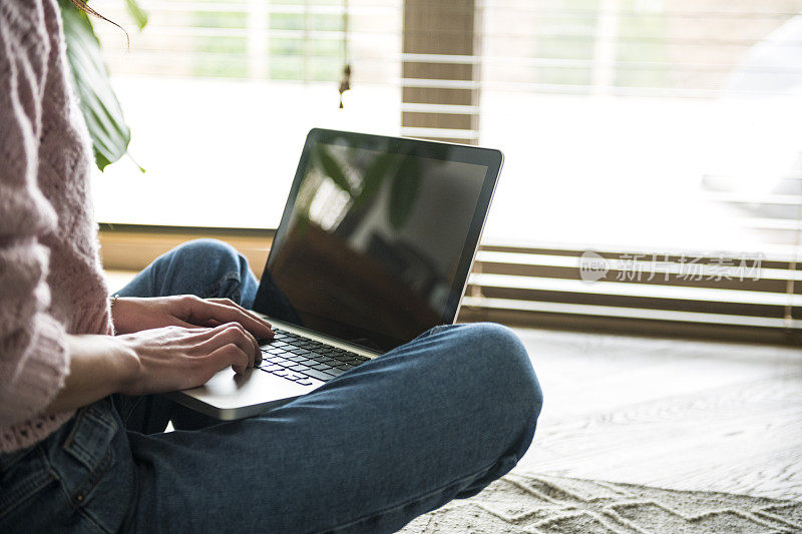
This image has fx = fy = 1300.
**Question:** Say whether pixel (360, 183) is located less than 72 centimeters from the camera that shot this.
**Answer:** no

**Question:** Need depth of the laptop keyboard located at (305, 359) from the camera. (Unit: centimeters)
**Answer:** 129.6 centimeters

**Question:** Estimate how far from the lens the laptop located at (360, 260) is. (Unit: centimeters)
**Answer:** 138.3 centimeters

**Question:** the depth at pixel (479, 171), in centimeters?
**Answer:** 130.9 centimeters

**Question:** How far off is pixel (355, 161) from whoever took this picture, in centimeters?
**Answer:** 142.1 centimeters

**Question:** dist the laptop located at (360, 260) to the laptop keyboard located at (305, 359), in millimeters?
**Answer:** 141 millimeters

